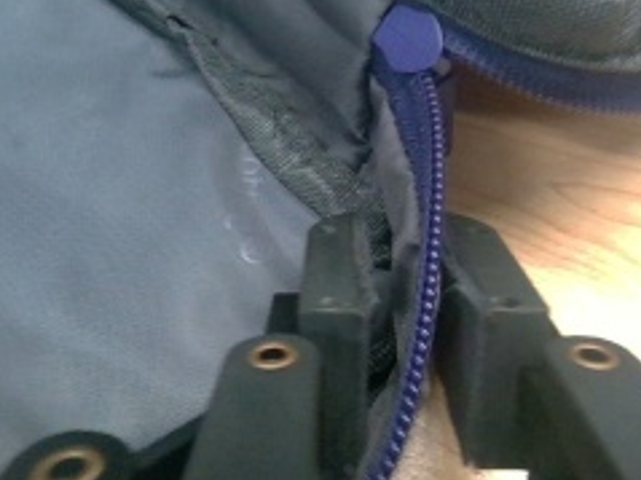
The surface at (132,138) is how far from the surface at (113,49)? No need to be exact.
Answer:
My estimate is 3cm.
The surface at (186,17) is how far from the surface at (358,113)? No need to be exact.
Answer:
My estimate is 6cm.
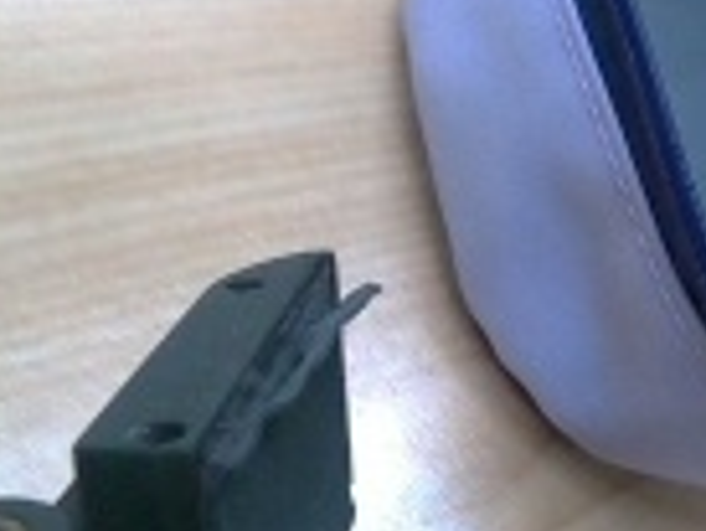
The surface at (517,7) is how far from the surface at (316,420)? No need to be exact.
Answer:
My estimate is 7cm.
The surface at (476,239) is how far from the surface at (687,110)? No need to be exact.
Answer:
My estimate is 5cm.
